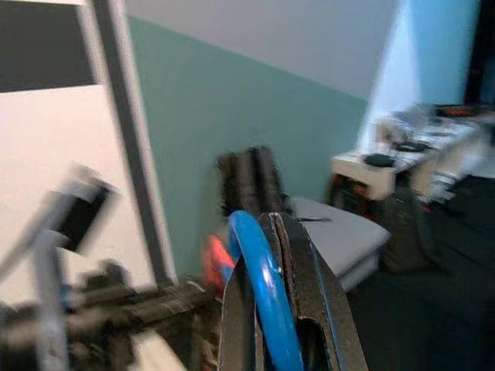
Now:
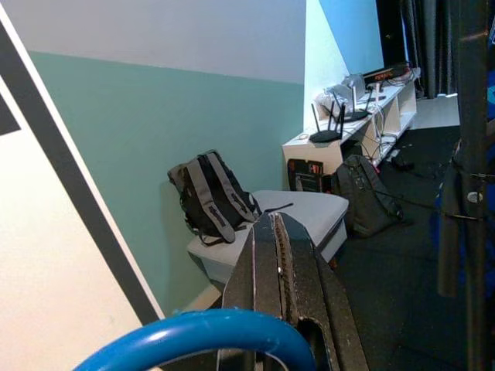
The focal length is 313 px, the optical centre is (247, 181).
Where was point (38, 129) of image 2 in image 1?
[113, 87]
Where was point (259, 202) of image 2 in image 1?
[297, 208]
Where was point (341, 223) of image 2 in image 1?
[374, 254]
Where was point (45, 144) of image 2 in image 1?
[115, 103]
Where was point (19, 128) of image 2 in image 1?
[96, 83]
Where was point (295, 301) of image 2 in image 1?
on the gripper
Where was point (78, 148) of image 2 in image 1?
[143, 113]
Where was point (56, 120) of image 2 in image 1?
[130, 83]
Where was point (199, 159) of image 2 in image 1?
[249, 151]
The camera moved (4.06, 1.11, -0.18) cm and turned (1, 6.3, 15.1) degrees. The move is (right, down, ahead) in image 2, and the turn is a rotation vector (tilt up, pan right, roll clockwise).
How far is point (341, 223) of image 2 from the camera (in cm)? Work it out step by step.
In image 1: (374, 254)
Lens distortion: small
Corrected for the turn = (374, 254) rotated by (-1, -6.3, -15.1) degrees = (351, 227)
Disparity in x = 351 - 341 = 10 px
Pixels from centre = 351 - 247 = 104 px
Depth = (focal length × move right - pixels from centre × move ahead) / disparity = (313 × 4.06 - 104 × (-0.18)) / 10 = (1270.78 - (-18.72)) / 10 = 1289.5 / 10 = 128.9 cm
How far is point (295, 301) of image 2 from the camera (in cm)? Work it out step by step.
In image 1: it moves with the camera, so can't triangulate
Depth by eye ≈ 6.8 cm
